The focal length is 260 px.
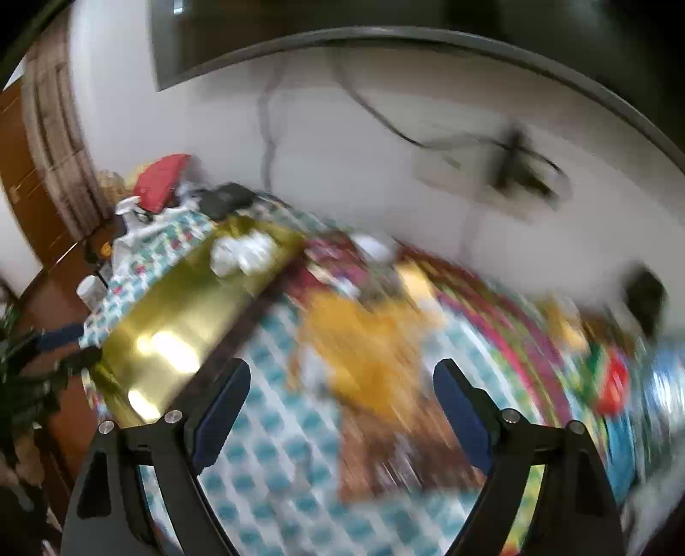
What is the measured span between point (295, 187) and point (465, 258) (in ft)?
1.094

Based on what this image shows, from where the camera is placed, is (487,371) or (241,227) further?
(241,227)

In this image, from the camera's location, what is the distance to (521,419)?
6.2 cm

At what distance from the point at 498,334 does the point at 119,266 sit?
0.728 metres

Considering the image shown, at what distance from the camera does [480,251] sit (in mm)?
359

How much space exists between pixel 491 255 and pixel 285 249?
0.312 meters

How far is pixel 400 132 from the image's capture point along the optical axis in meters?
0.305

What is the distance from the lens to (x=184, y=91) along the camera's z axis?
412 mm

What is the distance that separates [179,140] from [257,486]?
79.7 cm

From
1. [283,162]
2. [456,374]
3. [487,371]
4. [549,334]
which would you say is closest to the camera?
[456,374]

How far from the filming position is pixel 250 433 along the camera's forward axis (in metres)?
0.232

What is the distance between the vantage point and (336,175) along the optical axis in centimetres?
41.0

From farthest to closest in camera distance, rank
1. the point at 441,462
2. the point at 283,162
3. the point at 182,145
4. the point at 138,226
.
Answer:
the point at 182,145, the point at 138,226, the point at 283,162, the point at 441,462

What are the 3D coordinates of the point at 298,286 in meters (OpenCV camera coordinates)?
(-0.055, -0.003, 0.328)

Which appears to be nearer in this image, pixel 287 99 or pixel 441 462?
pixel 441 462

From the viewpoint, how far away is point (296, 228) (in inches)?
18.02

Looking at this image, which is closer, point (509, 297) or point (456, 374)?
point (456, 374)

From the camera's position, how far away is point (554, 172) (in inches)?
8.61

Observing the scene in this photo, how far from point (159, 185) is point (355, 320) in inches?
24.84

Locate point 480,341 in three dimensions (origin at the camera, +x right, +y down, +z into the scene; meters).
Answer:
(0.178, 0.067, 0.301)

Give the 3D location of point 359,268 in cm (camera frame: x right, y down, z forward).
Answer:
(2.6, -3.0, 38.9)

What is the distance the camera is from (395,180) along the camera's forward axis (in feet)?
1.189

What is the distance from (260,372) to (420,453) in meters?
0.191
